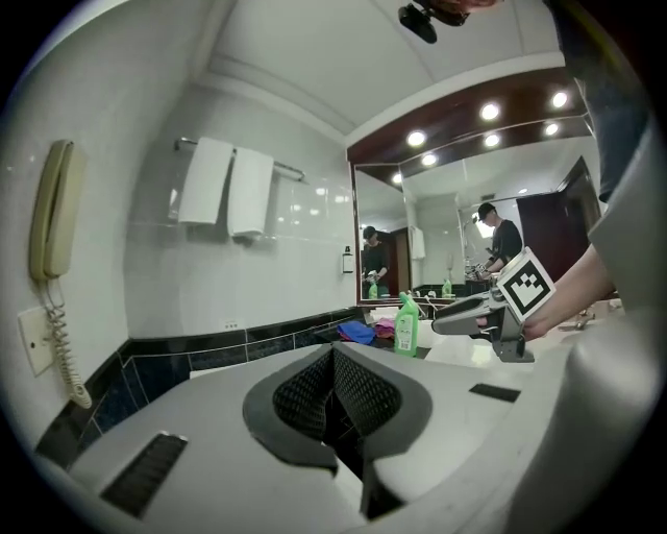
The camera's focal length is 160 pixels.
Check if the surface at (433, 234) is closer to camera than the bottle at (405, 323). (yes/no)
No.
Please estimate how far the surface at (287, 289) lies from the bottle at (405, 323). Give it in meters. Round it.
It comes to 0.53 m.
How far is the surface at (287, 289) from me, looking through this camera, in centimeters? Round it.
That's 72 cm.
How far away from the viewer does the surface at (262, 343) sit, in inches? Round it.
Its depth is about 24 in.
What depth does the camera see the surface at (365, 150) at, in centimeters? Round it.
Maybe 97 cm.
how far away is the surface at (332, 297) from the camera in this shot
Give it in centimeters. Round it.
About 91 cm.
